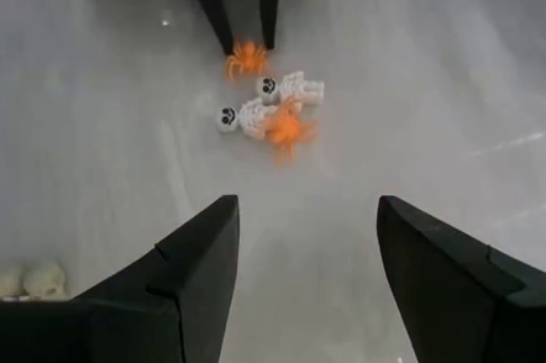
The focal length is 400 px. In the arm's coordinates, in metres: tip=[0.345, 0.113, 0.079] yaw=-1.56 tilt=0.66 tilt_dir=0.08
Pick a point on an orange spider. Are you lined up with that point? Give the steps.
Orange spider: pixel (248, 58)
Going straight down, the gripper lands at: (311, 243)
Error right in the image ≈ -0.032 m
Error up in the image ≈ 0.096 m
Image right, in the arm's axes = (cos(yaw), sin(yaw)) = (cos(-1.56), sin(-1.56)) = (0.011, -1.000)
Image up, in the arm's axes = (-sin(yaw), cos(yaw)) = (1.000, 0.011)
Move = error right × image right + error up × image up = -0.032 × (0.011, -1.000) + 0.096 × (1.000, 0.011) = (0.096, 0.033) m
Goal = tip + move = (0.345, 0.113) + (0.096, 0.033) = (0.441, 0.146) m
Distance to move = √(0.096² + 0.033²) = 0.102 m
Lined up (within 0.02 m)? 0.102 ≥ 0.02, so no
